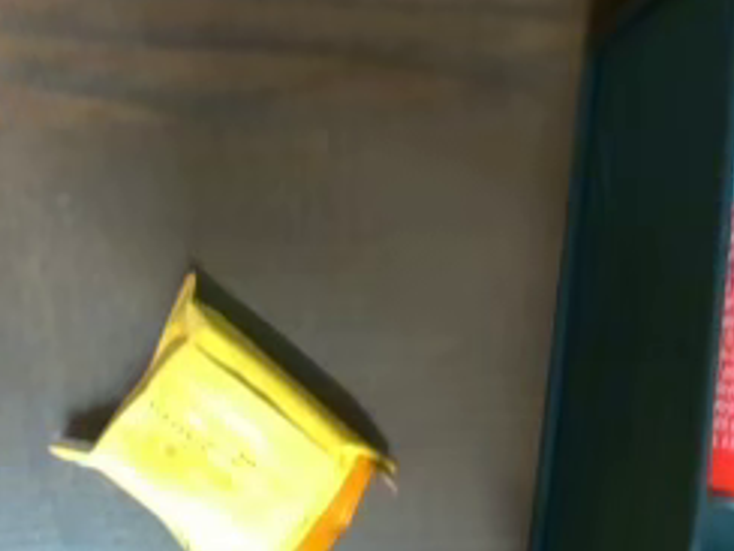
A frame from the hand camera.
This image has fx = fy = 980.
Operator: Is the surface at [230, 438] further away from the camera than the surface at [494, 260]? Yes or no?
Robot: no
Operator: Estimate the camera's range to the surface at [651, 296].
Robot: around 9.2 inches
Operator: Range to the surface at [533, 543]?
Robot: around 10.8 inches
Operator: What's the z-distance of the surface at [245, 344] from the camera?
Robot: around 9.9 inches
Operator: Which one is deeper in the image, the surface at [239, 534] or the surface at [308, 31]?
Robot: the surface at [308, 31]
